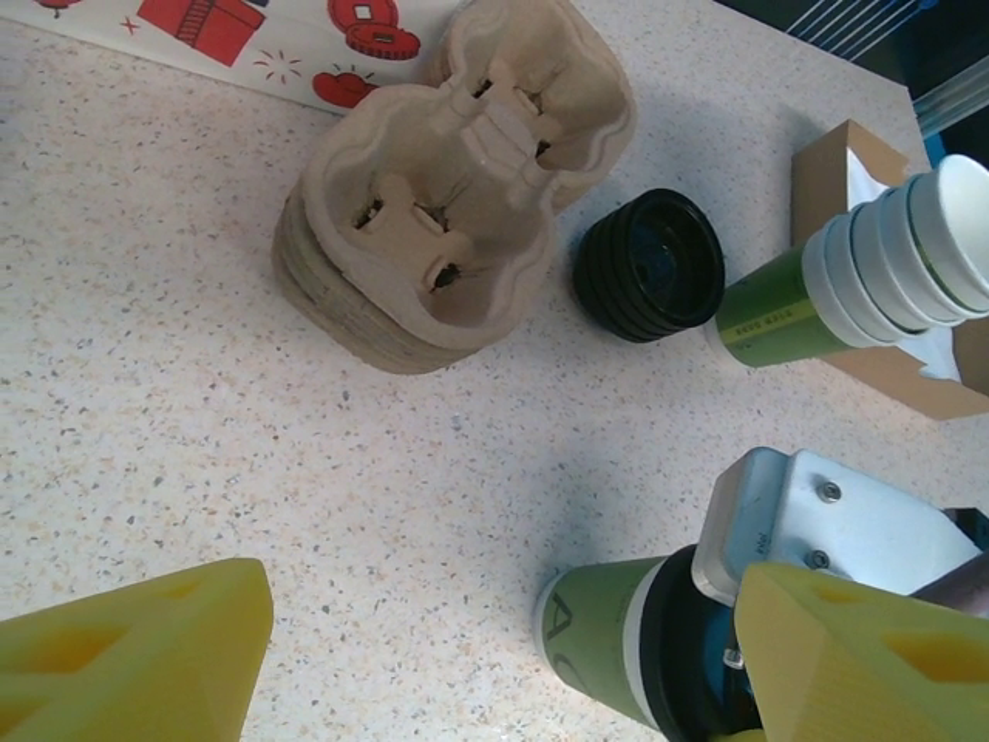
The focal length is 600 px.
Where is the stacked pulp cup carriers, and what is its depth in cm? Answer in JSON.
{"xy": [448, 186], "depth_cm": 28.4}
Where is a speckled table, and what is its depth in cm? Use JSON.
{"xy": [186, 388], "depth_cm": 28.3}
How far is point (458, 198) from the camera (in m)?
0.287
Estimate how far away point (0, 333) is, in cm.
25.5
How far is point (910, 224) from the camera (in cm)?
31.5
